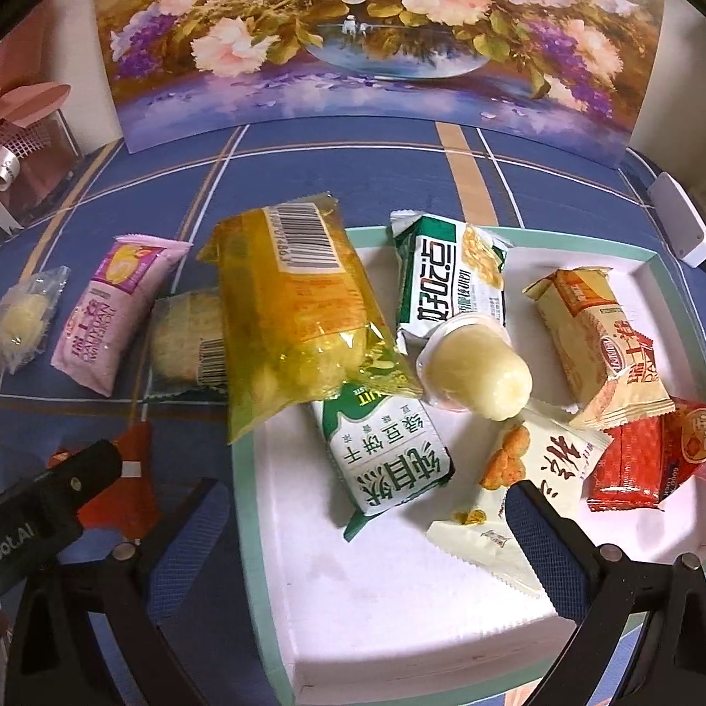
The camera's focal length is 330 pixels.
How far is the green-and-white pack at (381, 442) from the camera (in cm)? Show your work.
Physical size: about 4.2 cm
Endpoints: (336, 468), (428, 416)
Size in the image = sqrt((428 - 336)^2 + (468 - 416)^2) = 106 px
Depth = focal length * physical size / size in the image = 330 * 4.2 / 106 = 13.1 cm
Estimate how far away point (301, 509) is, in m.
0.143
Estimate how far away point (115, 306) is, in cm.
14.8
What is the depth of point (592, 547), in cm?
6.2
